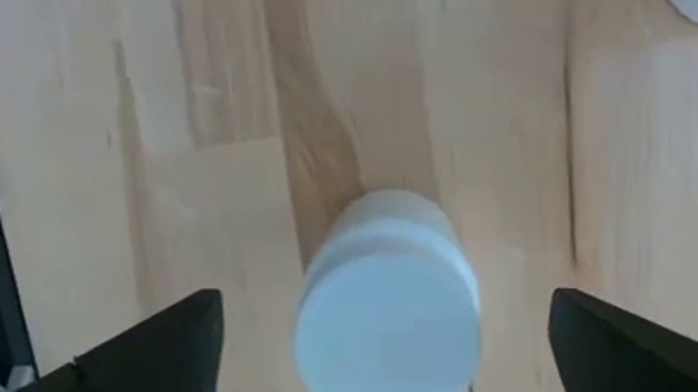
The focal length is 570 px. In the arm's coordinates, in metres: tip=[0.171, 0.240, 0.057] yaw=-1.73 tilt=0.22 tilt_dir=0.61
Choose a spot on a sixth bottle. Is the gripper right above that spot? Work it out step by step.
Sixth bottle: at (387, 333)
Going straight down, the gripper lands at: (402, 322)
Offset right in the image ≈ -0.002 m
Offset up in the image ≈ 0.002 m
Image right, in the arm's axes = (cos(yaw), sin(yaw)) = (cos(-1.73), sin(-1.73)) = (-0.159, -0.987)
Image up, in the arm's axes = (-sin(yaw), cos(yaw)) = (0.987, -0.159)
Move = offset right * image right + offset up * image up = -0.002 * (-0.159, -0.987) + 0.002 * (0.987, -0.159) = (0.002, 0.002) m
New position = tip + move = (0.171, 0.240) + (0.002, 0.002) = (0.173, 0.242) m
Distance to move = sqrt(0.002^2 + 0.002^2) = 0.003 m
Lined up (within 0.02 m)? 0.003 < 0.02, so yes
